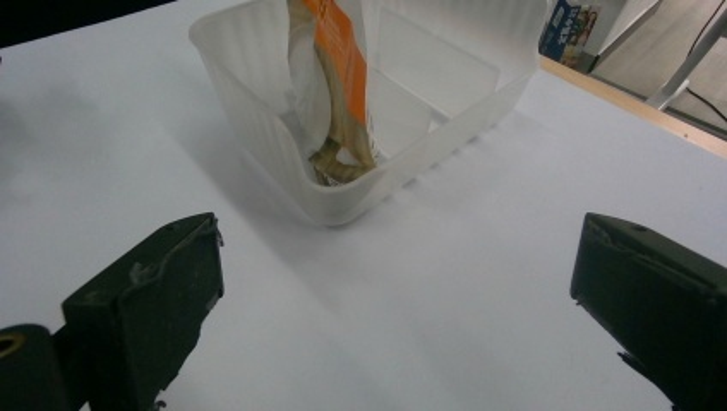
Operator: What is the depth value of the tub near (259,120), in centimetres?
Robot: That's 20.6 cm.
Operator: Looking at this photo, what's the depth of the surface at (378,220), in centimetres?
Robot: Maybe 25.4 cm.
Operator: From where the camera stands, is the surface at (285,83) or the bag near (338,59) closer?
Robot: The bag near (338,59) is closest.
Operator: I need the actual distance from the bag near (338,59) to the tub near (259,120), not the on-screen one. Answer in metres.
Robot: Approximately 0.056 m.
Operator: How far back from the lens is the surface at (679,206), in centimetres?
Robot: Roughly 26.7 cm.
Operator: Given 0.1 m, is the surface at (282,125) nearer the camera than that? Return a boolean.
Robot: false
